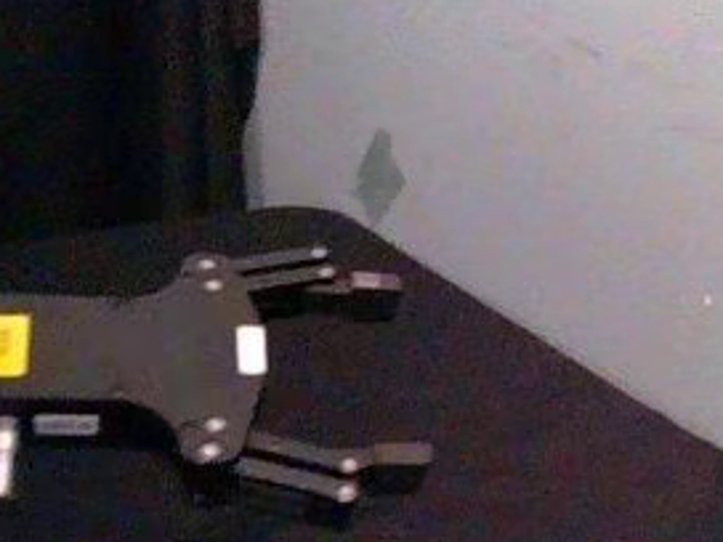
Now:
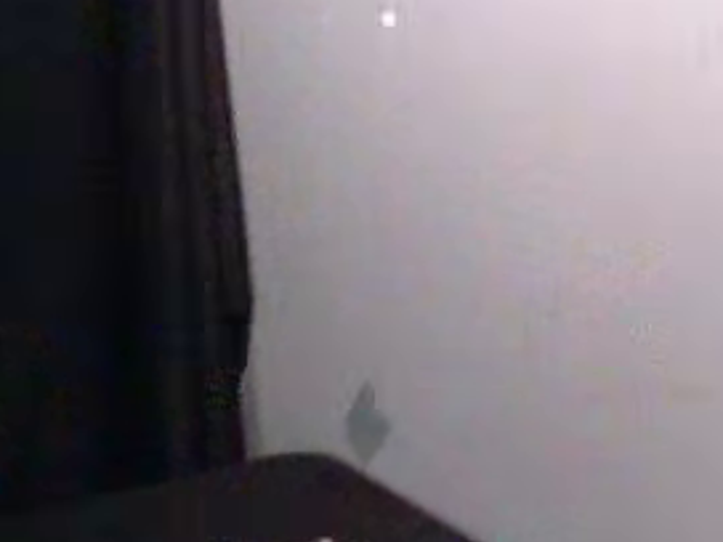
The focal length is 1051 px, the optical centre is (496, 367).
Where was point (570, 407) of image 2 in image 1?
[609, 154]
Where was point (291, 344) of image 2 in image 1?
[300, 84]
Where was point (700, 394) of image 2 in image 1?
out of view
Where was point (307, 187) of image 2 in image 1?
out of view
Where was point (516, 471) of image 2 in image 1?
[541, 228]
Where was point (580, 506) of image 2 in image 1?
[610, 268]
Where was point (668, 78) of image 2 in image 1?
out of view
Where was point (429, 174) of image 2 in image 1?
out of view
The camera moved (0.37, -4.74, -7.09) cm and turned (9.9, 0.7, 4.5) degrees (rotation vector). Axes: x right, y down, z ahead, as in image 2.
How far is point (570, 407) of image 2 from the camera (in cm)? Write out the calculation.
Match in image 1: (609, 154)
Lens distortion: small
With the camera's turn undone = (609, 154) rotated by (-9.9, -0.7, -4.5) degrees = (584, 331)
Disparity in y = 331 - 407 = -76 px
Pixels from centre = 331 - 367 = -36 px
Depth = (focal length * move down - pixels from centre * move ahead) / disparity = (1051 * (-4.74) - (-36) * (-7.09)) / (-76) = (-4981.74 - 255.24) / (-76) = -5236.98 / (-76) = 68.9 cm
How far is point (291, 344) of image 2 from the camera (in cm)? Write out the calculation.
Match in image 1: (300, 84)
Lens distortion: small
With the camera's turn undone = (300, 84) rotated by (-9.9, -0.7, -4.5) degrees = (279, 287)
Disparity in y = 287 - 344 = -57 px
Pixels from centre = 287 - 367 = -80 px
Depth = (focal length * move down - pixels from centre * move ahead) / disparity = (1051 * (-4.74) - (-80) * (-7.09)) / (-57) = (-4981.74 - 567.2) / (-57) = -5548.94 / (-57) = 97.3 cm
